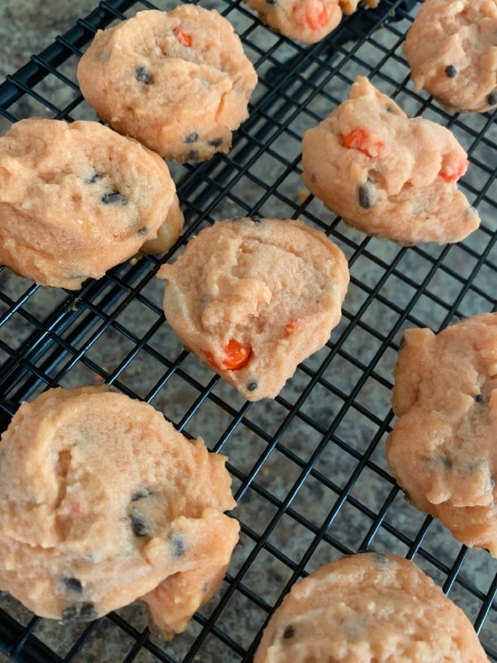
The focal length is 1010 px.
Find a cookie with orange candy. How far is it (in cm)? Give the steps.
Pixel: (256, 298)
Edge pixels: (182, 341), (341, 252)
Apparent span = √((341 - 182)² + (341 - 252)²) = 182 px
Real span ≈ 5.2 cm
Depth = focal length · real span / apparent span = 1010 · 5.2 / 182 = 28.9 cm
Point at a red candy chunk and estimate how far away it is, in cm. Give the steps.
Pixel: (232, 356)
Edge pixels: (210, 362), (251, 351)
Apparent span = √((251 - 210)² + (362 - 351)²) = 42 px
Real span ≈ 1.2 cm
Depth = focal length · real span / apparent span = 1010 · 1.2 / 42 = 28.9 cm
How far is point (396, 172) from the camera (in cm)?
29.9
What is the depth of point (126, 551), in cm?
25.6
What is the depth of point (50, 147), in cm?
27.9
